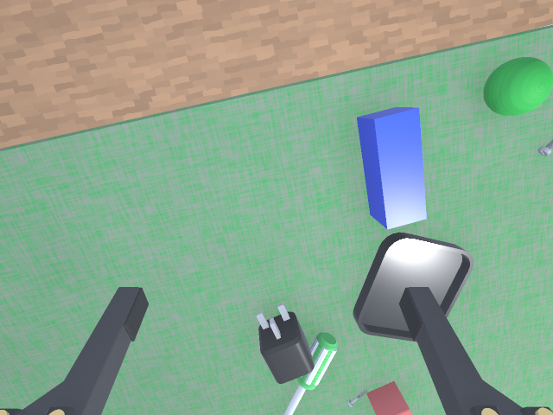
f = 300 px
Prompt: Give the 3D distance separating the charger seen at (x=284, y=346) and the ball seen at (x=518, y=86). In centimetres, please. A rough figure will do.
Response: Roughly 27 centimeters

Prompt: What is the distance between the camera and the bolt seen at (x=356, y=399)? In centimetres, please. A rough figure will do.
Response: Roughly 35 centimeters

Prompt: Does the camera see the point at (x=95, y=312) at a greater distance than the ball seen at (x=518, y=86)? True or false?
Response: True

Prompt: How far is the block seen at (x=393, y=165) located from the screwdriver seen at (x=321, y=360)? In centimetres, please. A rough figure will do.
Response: Roughly 20 centimeters

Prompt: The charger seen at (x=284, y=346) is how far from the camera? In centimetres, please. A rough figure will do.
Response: Roughly 26 centimeters

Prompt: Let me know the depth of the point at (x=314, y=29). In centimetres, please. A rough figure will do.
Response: Roughly 90 centimeters

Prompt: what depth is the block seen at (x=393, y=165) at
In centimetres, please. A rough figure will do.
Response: Roughly 23 centimeters

